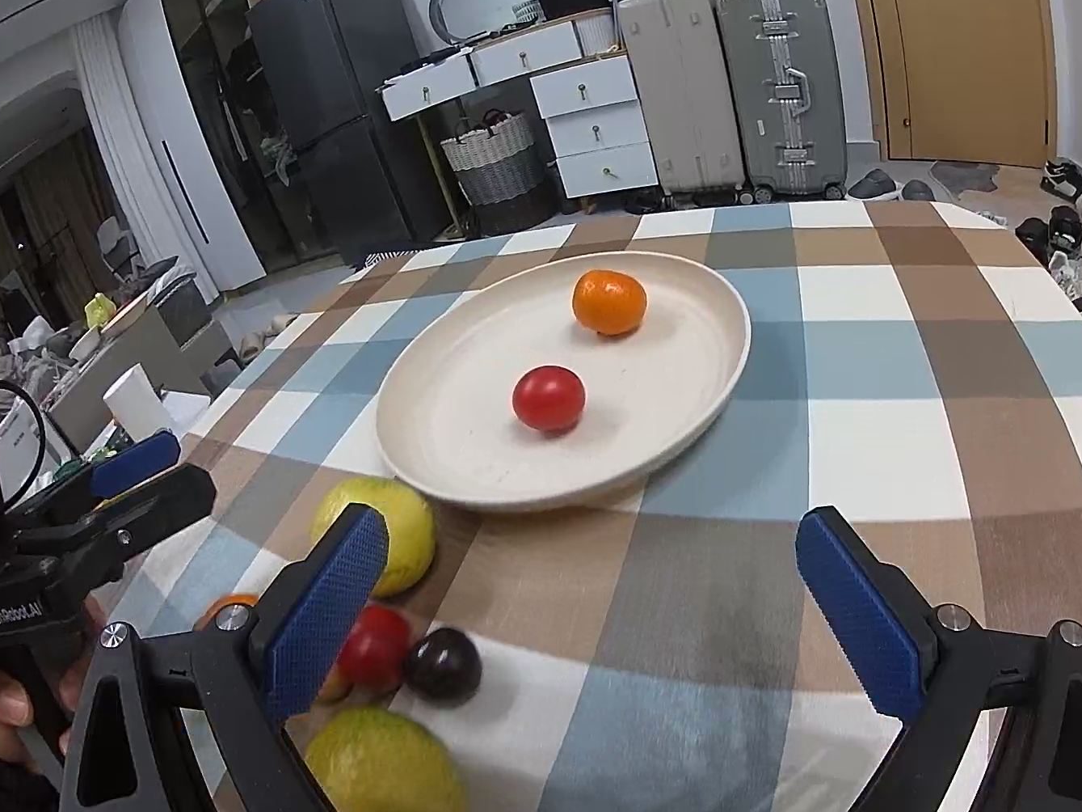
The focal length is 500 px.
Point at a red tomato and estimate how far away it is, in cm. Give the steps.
Pixel: (547, 399)
Opposite edges: (517, 383), (581, 415)
Apparent size = √((581 - 517)² + (415 - 383)²) = 72 px
Physical size ≈ 3.5 cm
Distance = focal length · physical size / apparent size = 500 · 3.5 / 72 = 24.3 cm
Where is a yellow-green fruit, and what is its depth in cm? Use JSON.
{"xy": [400, 528], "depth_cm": 17.6}
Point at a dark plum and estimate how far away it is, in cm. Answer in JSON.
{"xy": [444, 666], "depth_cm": 14.2}
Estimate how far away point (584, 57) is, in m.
1.676
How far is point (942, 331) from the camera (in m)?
0.234
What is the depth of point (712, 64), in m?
1.496
